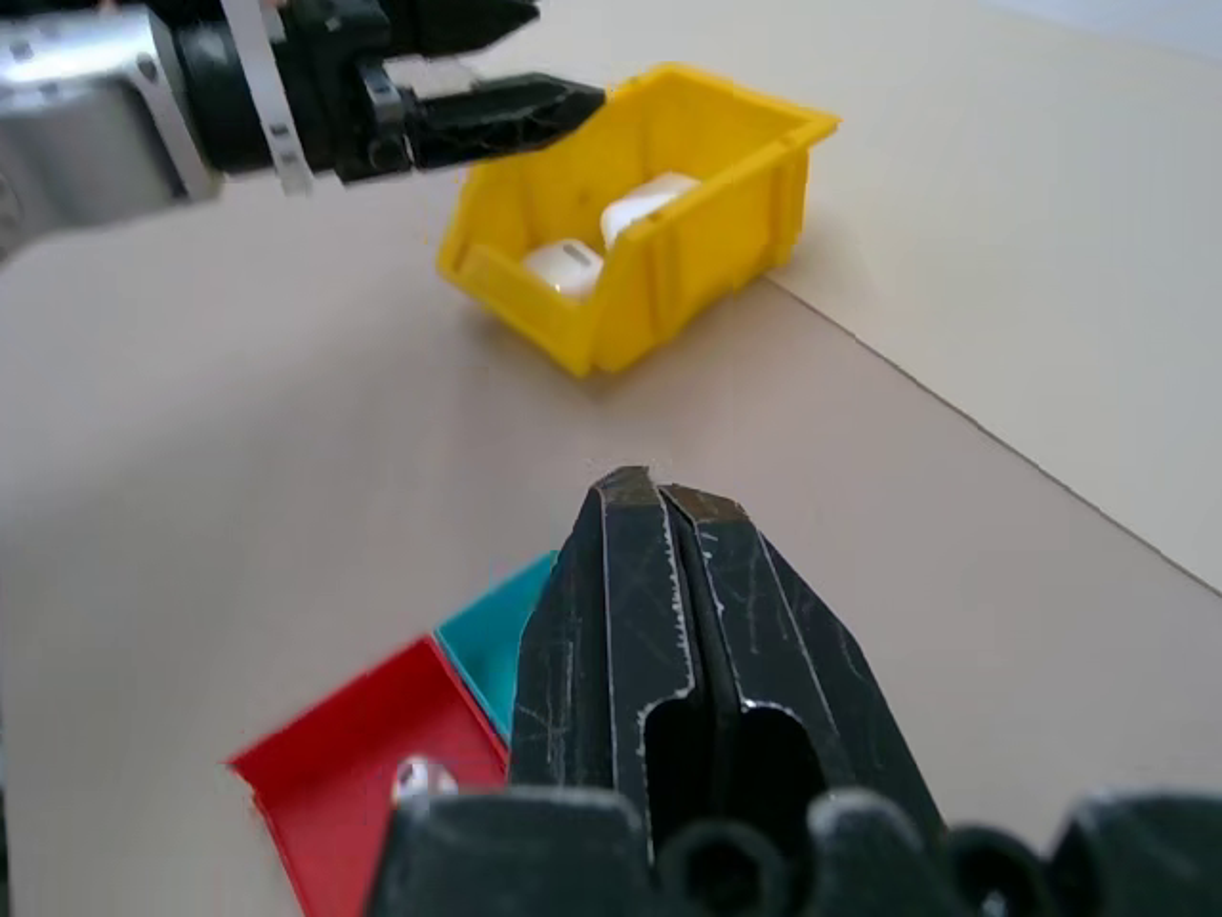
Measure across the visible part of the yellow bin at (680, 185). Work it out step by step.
True span ≈ 18.0 cm
Edge pixels: (488, 307), (803, 108)
Span in the image = sqrt((803 - 488)^2 + (307 - 108)^2) = 373 px
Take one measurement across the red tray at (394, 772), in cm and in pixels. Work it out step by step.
True span ≈ 7.3 cm
Edge pixels: (280, 847), (481, 716)
Span in the image = sqrt((481 - 280)^2 + (847 - 716)^2) = 240 px
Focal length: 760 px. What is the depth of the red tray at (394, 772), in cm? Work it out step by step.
Distance from the camera = focal length * true span / span in the image = 760 * 7.3 / 240 = 23.1 cm
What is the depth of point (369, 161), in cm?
27.9
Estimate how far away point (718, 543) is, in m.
0.073
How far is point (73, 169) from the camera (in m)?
0.243
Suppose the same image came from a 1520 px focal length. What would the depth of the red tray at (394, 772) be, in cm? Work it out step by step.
Distance from the camera = focal length * true span / span in the image = 1520 * 7.3 / 240 = 46.2 cm
